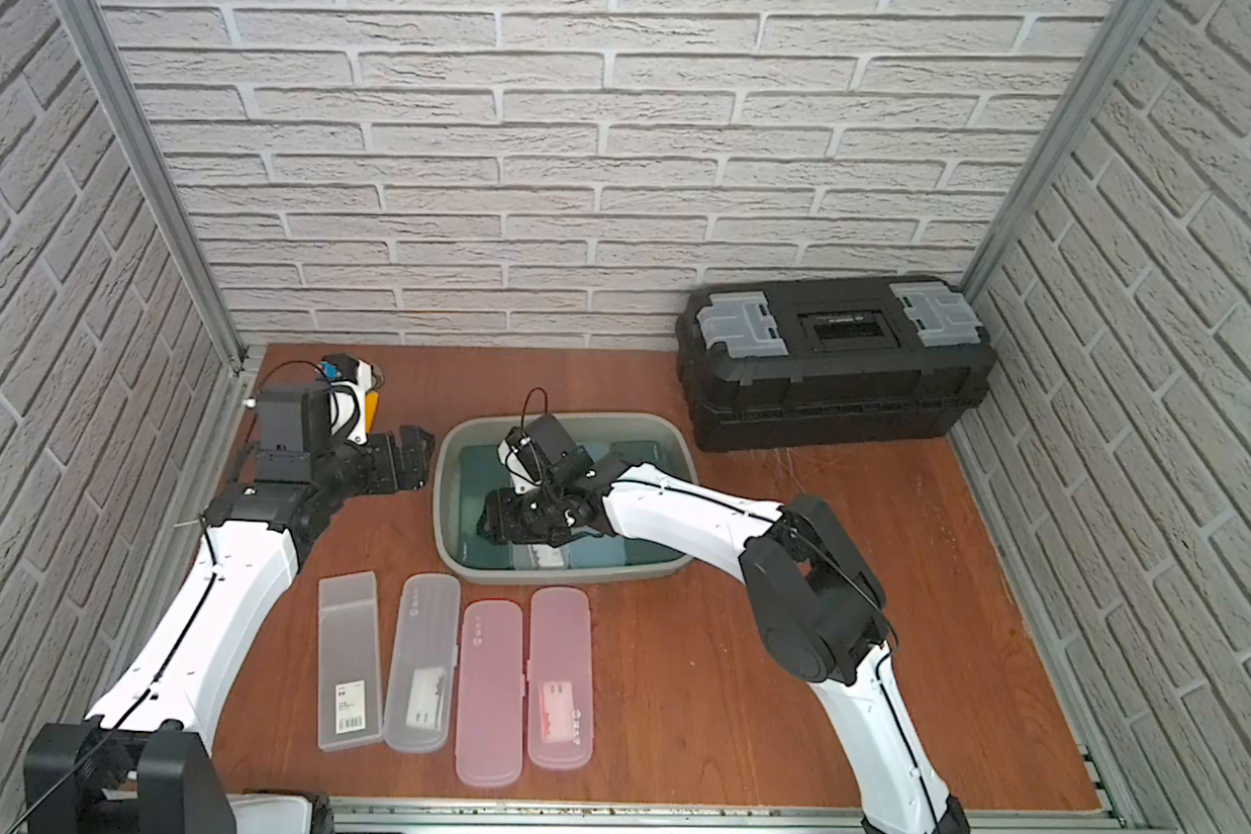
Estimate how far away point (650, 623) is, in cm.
94.0
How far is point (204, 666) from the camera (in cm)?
46.0
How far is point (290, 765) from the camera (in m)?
0.829
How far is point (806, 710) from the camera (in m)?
0.865
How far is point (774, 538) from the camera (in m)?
0.603
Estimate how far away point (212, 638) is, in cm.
47.6
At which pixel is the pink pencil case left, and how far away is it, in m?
(490, 730), 0.841 m
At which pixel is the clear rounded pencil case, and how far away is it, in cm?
(423, 715), 84.5 cm
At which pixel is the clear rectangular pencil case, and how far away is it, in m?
(349, 682), 0.864 m
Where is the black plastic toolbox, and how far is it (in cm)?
(776, 366), 98.6 cm
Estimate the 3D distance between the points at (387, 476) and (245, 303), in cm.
60.8
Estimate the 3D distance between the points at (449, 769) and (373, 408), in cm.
55.7
